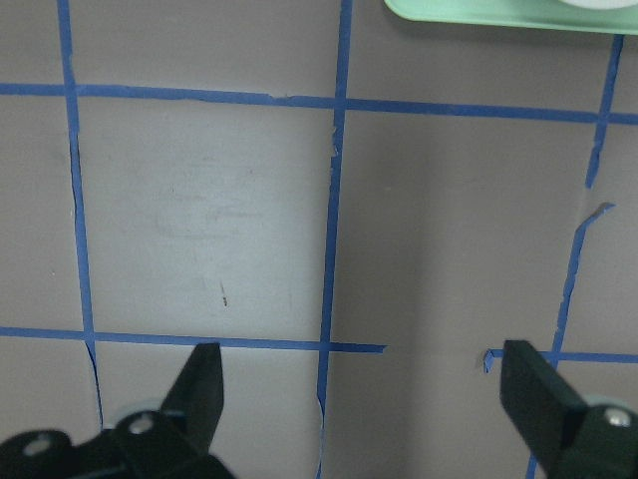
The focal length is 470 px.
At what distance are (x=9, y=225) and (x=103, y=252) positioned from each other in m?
0.089

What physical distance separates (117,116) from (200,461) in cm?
39.8

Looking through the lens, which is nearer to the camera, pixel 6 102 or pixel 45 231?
pixel 6 102

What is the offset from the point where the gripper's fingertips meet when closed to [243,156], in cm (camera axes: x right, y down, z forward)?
(-8.7, -11.2, 26.2)

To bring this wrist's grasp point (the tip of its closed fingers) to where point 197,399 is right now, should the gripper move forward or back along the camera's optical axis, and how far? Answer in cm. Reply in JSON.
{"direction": "back", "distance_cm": 4.1}

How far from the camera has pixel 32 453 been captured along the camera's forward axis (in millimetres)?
89

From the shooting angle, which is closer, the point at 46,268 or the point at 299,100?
the point at 299,100

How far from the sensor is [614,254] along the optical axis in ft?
1.486

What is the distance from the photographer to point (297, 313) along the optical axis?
1.520 ft

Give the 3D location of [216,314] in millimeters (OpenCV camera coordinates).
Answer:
(-109, 76, 462)

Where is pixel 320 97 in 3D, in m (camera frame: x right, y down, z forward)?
(-0.006, -0.124, 0.410)

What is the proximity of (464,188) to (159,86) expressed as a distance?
28.8 centimetres

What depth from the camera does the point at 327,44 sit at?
1.310 feet

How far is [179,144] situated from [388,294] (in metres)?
0.242

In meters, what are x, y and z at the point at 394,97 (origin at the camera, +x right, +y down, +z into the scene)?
(0.059, -0.124, 0.412)

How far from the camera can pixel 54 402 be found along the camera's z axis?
48.8 cm

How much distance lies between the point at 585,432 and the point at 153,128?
0.405 meters

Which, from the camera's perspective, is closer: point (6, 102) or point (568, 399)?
point (568, 399)

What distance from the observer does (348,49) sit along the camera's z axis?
0.401 m

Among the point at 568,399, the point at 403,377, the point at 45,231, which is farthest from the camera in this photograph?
the point at 403,377

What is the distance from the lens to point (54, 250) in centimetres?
44.4

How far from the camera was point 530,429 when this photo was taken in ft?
0.403

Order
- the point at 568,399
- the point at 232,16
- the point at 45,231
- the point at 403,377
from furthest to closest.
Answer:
the point at 403,377, the point at 45,231, the point at 232,16, the point at 568,399

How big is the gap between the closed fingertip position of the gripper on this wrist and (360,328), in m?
0.316

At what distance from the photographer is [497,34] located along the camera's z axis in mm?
399

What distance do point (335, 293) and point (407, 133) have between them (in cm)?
16.7

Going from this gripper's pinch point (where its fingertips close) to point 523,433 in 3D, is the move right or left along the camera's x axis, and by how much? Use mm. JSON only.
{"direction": "right", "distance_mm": 42}
